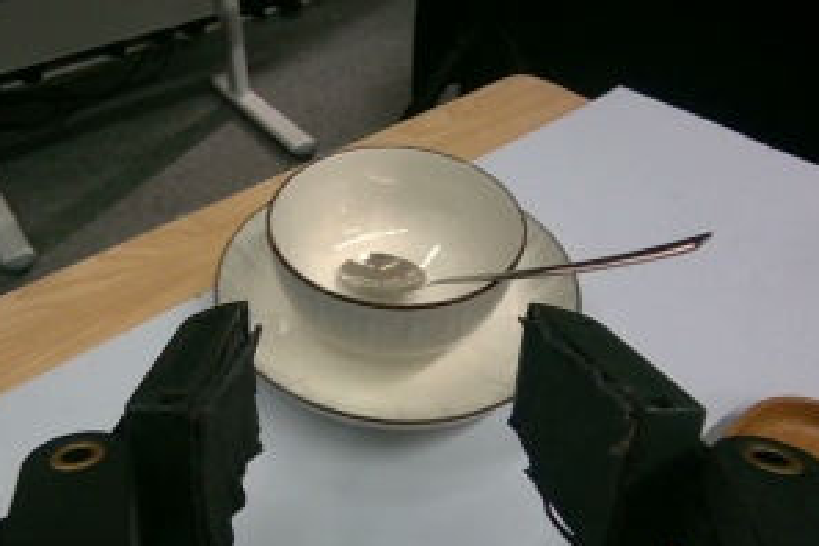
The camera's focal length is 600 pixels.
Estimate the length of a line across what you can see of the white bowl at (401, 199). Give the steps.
Physical size ≈ 10.9 cm
Edges: (274, 250), (522, 250)
Size in the image = 522 − 274 = 248 px
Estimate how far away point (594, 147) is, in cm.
43.7
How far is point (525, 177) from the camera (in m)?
0.412
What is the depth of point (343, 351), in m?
0.293
